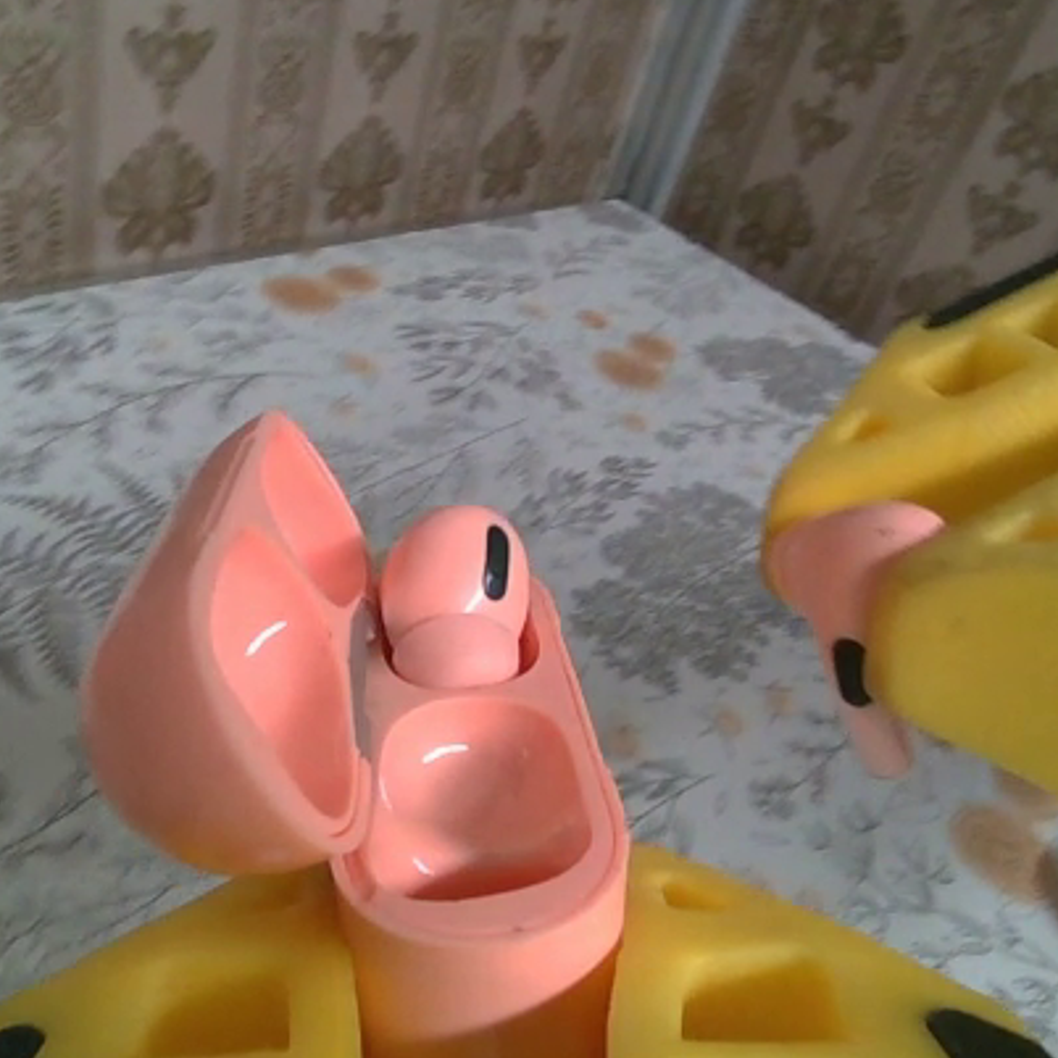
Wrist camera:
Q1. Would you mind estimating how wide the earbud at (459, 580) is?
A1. 1.4 cm

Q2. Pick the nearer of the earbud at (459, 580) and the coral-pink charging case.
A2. the coral-pink charging case

